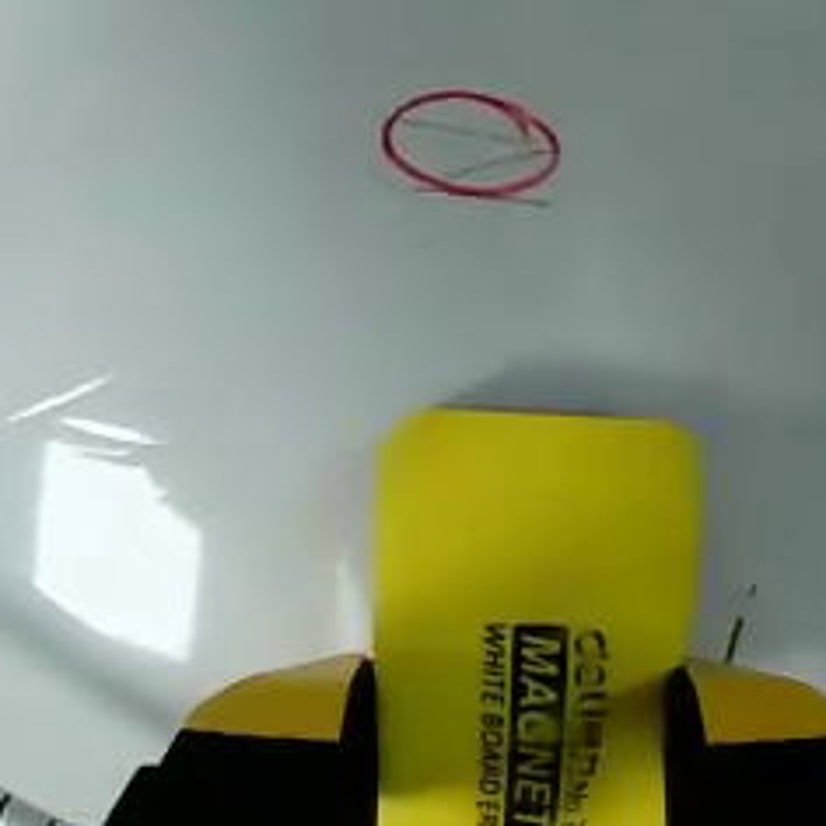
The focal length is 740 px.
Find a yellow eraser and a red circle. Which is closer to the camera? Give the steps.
Yellow eraser: pixel (540, 533), depth ~ 10.1 cm
Red circle: pixel (516, 113), depth ~ 14.1 cm
Compare the depths: 10.1 < 14.1
Closer: yellow eraser
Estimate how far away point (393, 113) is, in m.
0.139
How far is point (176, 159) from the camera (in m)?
0.136
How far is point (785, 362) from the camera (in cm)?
14.0
